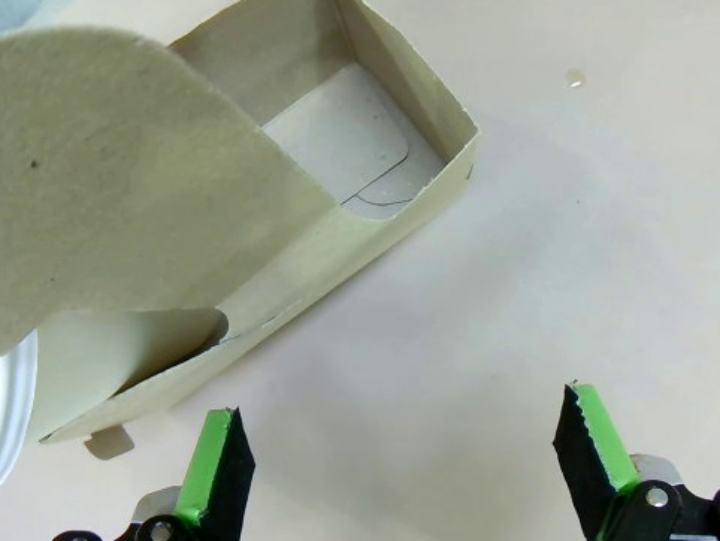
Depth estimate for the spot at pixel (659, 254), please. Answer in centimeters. 22.2 centimeters
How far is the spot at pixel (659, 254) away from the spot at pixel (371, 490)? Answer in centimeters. 17.2 centimeters
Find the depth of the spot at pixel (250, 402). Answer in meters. 0.248 meters
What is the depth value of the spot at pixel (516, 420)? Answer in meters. 0.228 meters
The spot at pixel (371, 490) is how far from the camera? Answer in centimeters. 23.7 centimeters
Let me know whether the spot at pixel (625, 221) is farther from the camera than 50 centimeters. Nope
